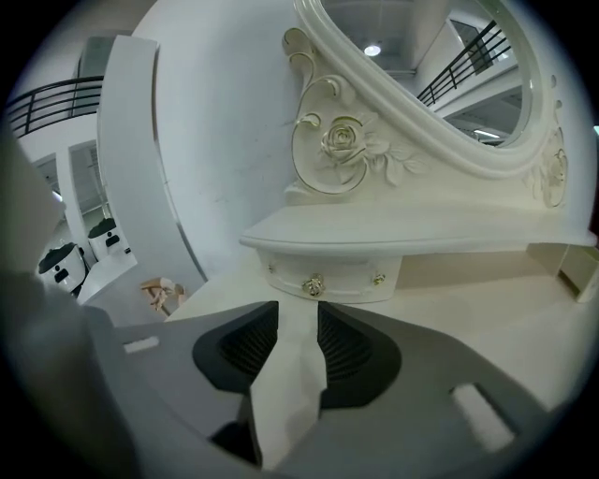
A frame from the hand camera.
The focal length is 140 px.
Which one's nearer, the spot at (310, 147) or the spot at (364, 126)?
spot at (364, 126)
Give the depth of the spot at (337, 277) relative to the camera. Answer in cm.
15.1
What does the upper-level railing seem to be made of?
Dark-painted metal
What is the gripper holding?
The gripper isn't holding anything; its jaws are open and empty.
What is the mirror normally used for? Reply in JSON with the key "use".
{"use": "seeing your own reflection"}
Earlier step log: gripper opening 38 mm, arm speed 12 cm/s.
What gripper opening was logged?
38 mm
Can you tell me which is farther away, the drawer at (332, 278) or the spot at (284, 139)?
spot at (284, 139)
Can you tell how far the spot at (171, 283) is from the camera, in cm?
39.7
